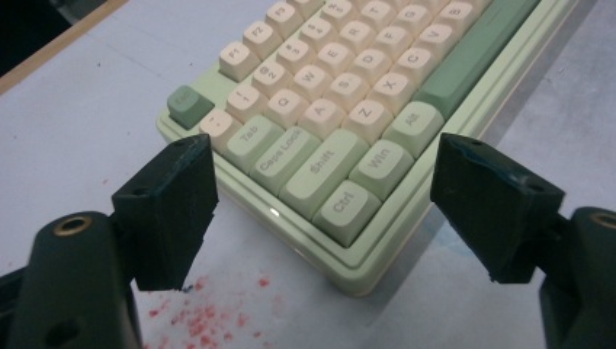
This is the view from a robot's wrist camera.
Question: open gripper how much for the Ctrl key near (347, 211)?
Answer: Probably around 1.7 centimetres.

